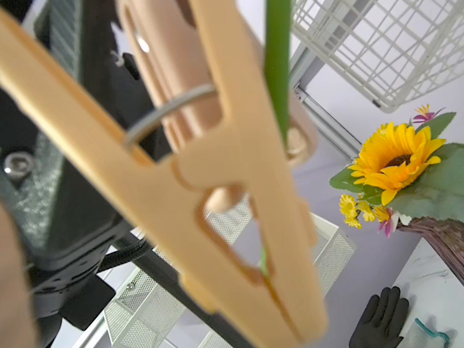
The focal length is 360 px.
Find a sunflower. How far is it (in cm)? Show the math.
Location: (395, 157)
Edge pixels: (361, 184), (429, 129)
Apparent span = √((429 - 361)² + (184 - 129)²) = 87 px
Physical span ≈ 7.0 cm
Depth = focal length · physical span / apparent span = 360 · 7.0 / 87 = 29.0 cm
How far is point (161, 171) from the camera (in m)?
0.060
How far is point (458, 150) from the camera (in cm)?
27.5
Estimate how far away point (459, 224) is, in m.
0.348
